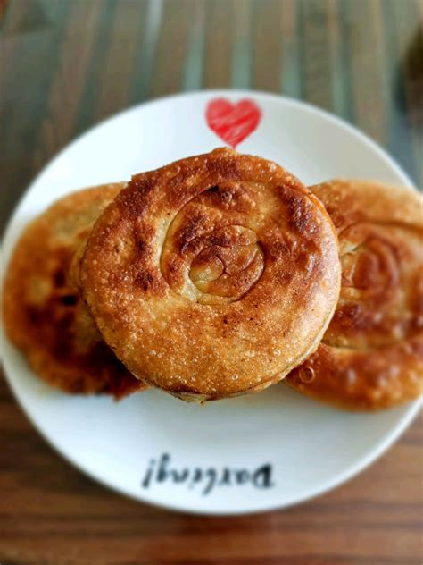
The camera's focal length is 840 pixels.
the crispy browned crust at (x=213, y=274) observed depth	13 inches
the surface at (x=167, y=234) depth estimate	13 inches
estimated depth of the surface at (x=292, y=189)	13 inches
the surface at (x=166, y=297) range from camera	13 inches
